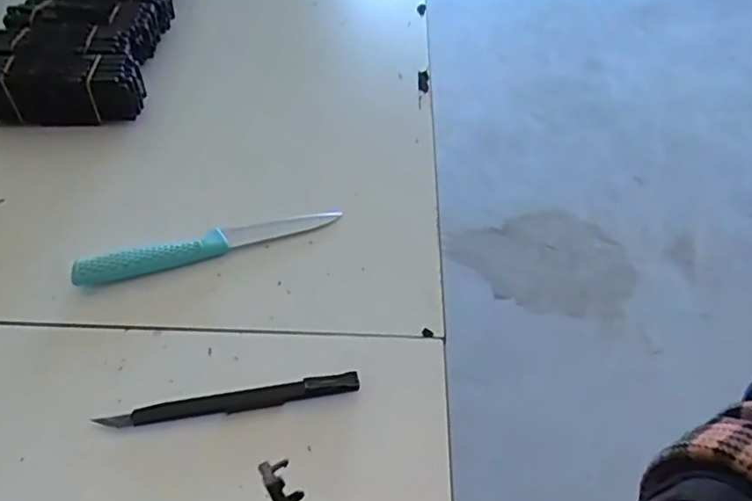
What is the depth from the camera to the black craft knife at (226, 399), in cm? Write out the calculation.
Edge pixels: (100, 425), (358, 381)
Physical span parallel to the image plane ≈ 14.9 cm
Span in pixels = sqrt((358 - 100)^2 + (425 - 381)^2) = 262 px
Focal length ≈ 630 px
Distance from the camera = focal length * physical span / span in pixels = 630 * 14.9 / 262 = 35.8 cm
